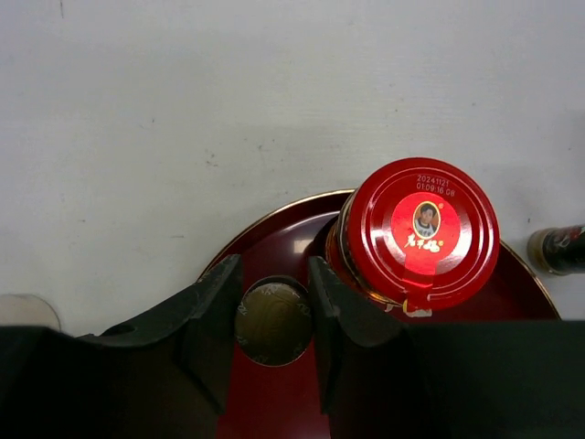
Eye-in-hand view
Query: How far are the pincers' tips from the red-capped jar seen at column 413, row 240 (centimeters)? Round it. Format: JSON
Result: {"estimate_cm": 6}
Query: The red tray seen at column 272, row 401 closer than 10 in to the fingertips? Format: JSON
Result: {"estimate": true}
